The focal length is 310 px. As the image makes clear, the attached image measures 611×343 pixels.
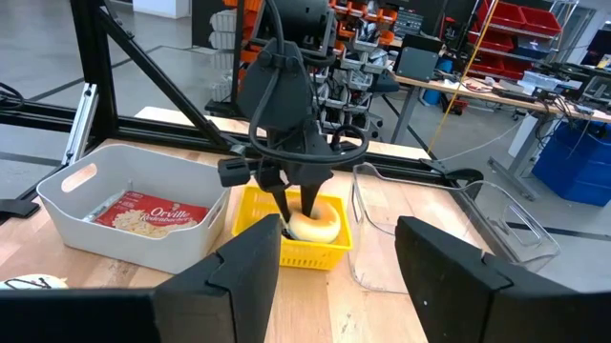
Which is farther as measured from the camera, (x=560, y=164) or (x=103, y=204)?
(x=560, y=164)

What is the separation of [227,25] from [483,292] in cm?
272.8

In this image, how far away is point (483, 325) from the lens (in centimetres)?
6.1

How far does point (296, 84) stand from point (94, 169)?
1.124ft

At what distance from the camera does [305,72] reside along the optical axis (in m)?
0.278

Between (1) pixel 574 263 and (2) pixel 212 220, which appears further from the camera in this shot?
(1) pixel 574 263

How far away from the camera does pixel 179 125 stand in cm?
65.8

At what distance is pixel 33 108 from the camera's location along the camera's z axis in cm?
60.9

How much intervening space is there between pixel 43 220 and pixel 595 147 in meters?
3.327

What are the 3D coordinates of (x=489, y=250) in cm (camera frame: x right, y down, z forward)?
(31.1, 13.2, 52.2)

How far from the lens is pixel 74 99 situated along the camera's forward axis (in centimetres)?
253.4

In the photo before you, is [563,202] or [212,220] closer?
[212,220]

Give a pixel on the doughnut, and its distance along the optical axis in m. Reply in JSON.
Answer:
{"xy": [315, 221], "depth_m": 0.408}

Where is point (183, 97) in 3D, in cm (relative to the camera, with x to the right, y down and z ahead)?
(-23.0, -14.1, 57.4)

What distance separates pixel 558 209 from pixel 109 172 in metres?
3.156

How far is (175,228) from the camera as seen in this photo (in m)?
0.418

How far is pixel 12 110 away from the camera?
1.933 ft

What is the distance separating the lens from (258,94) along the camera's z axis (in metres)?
0.269
